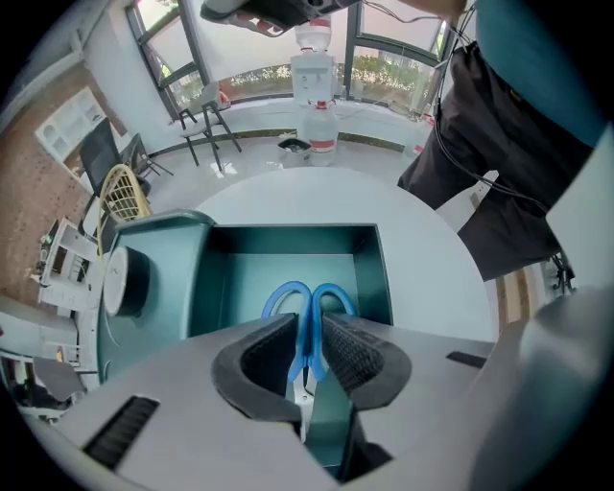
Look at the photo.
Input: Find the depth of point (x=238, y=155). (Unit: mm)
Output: around 1515 millimetres
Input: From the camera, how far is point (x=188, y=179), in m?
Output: around 1.425 metres
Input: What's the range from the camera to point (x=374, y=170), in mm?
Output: around 1299 millimetres
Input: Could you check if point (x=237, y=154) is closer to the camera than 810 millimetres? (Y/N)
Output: N
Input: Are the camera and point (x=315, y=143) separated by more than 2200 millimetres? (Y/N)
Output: N
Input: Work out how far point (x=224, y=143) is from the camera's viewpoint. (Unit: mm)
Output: around 1702 millimetres
